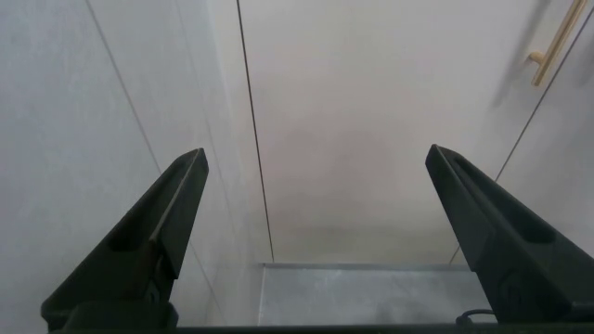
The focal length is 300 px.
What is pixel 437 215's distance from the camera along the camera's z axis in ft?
2.249

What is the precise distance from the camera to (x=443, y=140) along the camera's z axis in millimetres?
557
